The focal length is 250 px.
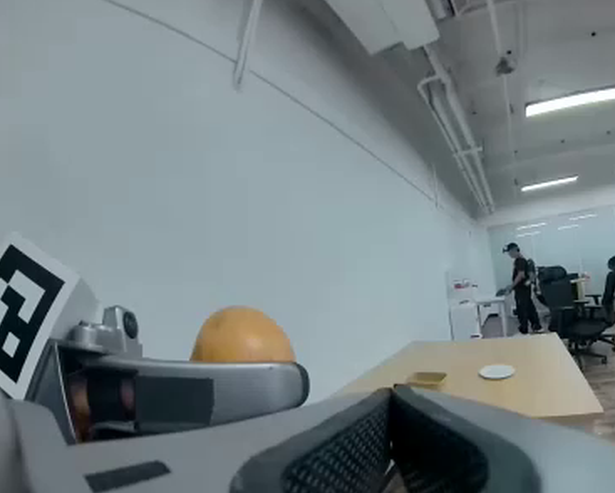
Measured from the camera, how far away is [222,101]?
85.4cm

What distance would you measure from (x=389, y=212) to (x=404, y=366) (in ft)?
3.353

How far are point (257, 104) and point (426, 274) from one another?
1.793m

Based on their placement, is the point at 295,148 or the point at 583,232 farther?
the point at 583,232

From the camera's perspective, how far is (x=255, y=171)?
927mm

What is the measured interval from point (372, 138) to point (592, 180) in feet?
18.344

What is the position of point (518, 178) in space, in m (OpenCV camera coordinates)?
(4.506, -1.633, 4.182)

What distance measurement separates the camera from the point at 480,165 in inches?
109.55

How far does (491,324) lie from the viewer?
4019 mm

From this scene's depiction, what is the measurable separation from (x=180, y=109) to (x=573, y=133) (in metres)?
5.661

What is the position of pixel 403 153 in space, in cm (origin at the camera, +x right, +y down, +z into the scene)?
(81.1, -85.5, 209.0)

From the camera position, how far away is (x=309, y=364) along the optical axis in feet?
3.071

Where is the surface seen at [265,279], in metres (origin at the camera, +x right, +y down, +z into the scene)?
(-0.143, 0.109, 0.884)

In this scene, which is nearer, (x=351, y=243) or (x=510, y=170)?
(x=351, y=243)

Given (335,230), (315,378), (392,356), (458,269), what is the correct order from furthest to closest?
(458,269), (392,356), (335,230), (315,378)

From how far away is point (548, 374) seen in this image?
569mm

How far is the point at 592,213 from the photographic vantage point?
305.8cm

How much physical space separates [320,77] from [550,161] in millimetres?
5575

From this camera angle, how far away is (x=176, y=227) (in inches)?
27.82

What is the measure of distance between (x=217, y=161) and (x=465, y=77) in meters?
3.068

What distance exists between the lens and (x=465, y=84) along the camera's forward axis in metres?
2.397

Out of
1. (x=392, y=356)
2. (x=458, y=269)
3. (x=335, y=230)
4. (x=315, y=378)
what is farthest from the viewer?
(x=458, y=269)

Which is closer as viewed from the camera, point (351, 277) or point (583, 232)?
point (351, 277)
